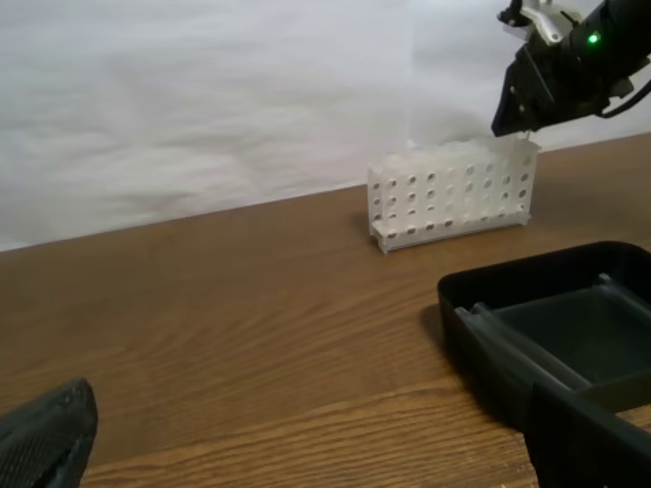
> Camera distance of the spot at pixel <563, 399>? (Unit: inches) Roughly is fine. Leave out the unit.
3
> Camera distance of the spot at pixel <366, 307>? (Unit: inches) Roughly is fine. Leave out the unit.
16
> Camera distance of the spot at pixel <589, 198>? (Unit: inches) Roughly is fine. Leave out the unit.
22
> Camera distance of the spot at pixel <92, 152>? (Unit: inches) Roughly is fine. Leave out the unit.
22
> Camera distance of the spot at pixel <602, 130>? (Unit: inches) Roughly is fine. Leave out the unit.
29
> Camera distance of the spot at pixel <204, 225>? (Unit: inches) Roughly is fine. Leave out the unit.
23
